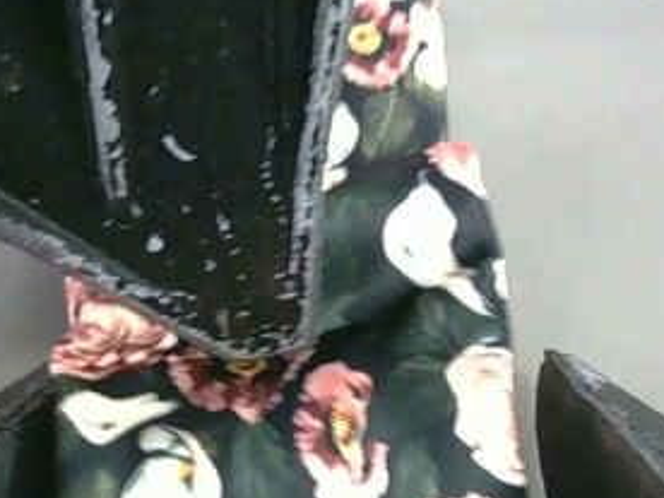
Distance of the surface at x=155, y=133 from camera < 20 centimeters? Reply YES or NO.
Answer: YES
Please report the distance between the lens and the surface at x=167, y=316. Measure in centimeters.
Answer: 10.7 centimeters
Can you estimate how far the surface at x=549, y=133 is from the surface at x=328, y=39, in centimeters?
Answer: 10.5 centimeters
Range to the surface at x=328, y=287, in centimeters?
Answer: 12.8 centimeters
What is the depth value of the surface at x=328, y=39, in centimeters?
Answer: 8.7 centimeters
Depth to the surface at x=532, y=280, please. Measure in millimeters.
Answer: 168 millimeters
